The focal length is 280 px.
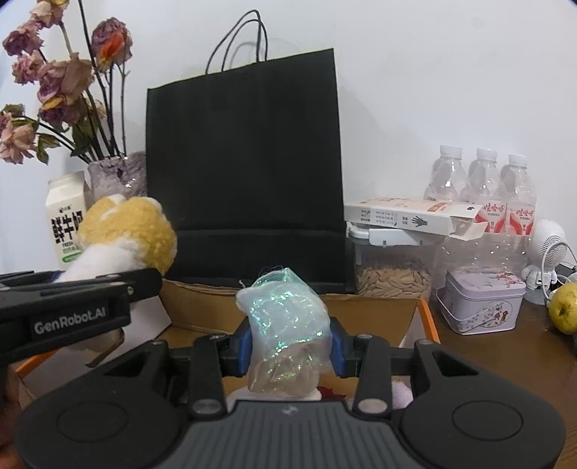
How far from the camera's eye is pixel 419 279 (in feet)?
1.01

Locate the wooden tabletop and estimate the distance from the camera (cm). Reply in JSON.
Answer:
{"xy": [518, 363], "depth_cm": 20.8}

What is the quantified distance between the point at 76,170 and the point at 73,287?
0.58 metres

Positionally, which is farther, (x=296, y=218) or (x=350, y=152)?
(x=350, y=152)

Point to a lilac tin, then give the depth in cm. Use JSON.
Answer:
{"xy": [484, 302], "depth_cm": 26.6}

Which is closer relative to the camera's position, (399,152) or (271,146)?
(271,146)

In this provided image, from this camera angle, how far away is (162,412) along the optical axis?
4.7 centimetres

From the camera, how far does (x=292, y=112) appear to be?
27.6 cm

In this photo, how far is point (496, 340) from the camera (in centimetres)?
25.6

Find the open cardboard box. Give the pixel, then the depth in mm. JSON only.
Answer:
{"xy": [366, 309], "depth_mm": 264}

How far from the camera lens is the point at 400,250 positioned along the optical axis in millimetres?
305

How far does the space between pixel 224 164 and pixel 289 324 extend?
23.8cm

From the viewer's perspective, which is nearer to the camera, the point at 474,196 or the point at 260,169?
the point at 260,169

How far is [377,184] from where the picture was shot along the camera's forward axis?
1.292 feet

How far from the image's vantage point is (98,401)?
0.05 meters

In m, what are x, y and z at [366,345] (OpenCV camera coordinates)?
(0.028, 0.040, 0.093)

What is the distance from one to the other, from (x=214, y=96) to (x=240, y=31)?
0.585ft

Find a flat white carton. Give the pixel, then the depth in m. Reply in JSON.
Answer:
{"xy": [411, 217], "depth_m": 0.274}

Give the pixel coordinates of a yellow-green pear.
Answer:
(569, 306)

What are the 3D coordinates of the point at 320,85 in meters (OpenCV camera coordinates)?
(0.032, -0.153, 0.259)

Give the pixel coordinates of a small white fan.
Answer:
(547, 257)

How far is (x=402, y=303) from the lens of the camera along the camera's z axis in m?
0.25

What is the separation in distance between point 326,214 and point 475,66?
350 millimetres
